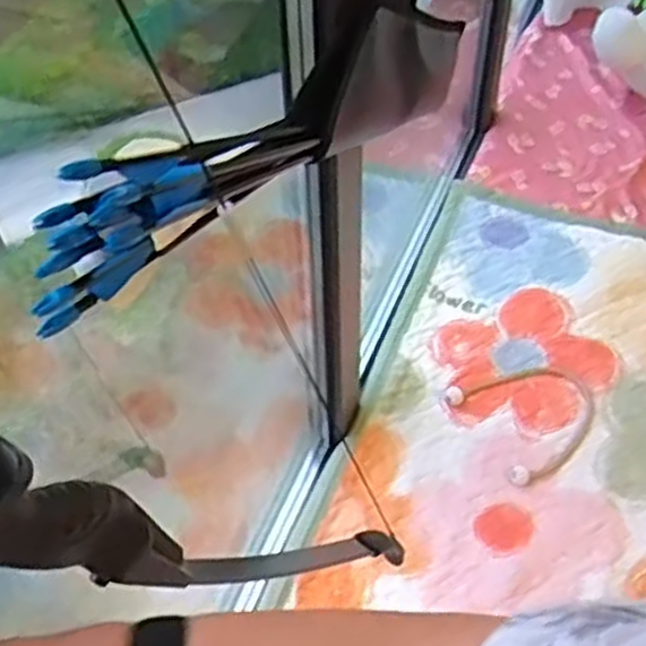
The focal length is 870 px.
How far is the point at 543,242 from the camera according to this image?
1480mm

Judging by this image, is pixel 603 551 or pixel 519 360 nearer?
pixel 603 551

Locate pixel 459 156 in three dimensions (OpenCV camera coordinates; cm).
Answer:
(25.7, -31.1, 163.4)

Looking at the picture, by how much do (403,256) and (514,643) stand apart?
117.0 centimetres

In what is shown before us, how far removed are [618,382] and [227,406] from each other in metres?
0.589

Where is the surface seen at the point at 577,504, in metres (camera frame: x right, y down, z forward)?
(0.349, 0.249, 1.177)

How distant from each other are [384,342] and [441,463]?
0.769 ft

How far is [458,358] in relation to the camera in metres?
1.317

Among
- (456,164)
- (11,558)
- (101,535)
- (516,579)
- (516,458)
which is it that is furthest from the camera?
(456,164)

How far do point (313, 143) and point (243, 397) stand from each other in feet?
1.936

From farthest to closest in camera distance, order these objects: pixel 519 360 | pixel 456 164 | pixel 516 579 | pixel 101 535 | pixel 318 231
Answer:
pixel 456 164, pixel 519 360, pixel 516 579, pixel 318 231, pixel 101 535

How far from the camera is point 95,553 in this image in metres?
0.468

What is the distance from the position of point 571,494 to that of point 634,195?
65.0 centimetres

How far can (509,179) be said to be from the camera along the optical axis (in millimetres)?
1587

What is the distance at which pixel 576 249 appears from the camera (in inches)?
57.90

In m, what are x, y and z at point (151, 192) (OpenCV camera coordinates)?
(-0.085, -0.064, 0.432)

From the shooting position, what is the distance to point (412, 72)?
85.8cm

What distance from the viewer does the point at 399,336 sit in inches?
53.29

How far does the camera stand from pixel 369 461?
3.977ft

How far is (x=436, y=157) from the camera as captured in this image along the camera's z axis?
63.63 inches

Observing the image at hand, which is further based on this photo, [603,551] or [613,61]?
[613,61]

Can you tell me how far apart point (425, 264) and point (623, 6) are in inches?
27.54

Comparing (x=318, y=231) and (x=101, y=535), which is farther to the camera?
(x=318, y=231)
